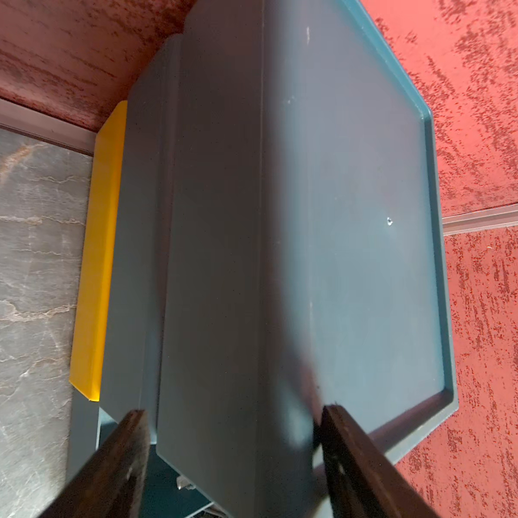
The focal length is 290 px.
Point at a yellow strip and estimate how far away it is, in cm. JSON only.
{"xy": [101, 218], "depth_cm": 21.9}
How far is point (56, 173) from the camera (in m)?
0.25
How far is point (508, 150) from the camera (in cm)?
34.1
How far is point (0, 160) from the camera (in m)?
0.23
